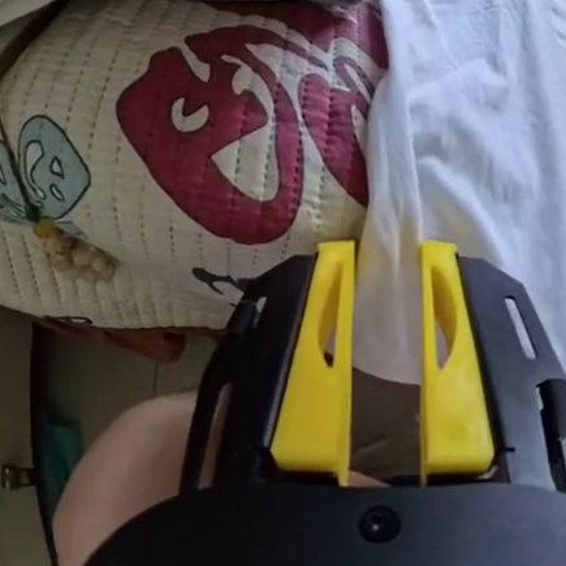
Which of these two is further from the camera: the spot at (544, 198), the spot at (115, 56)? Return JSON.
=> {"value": "spot at (544, 198)"}
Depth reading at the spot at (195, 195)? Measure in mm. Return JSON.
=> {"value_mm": 207}
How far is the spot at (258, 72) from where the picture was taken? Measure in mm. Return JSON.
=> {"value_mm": 208}
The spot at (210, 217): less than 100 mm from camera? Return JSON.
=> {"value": false}
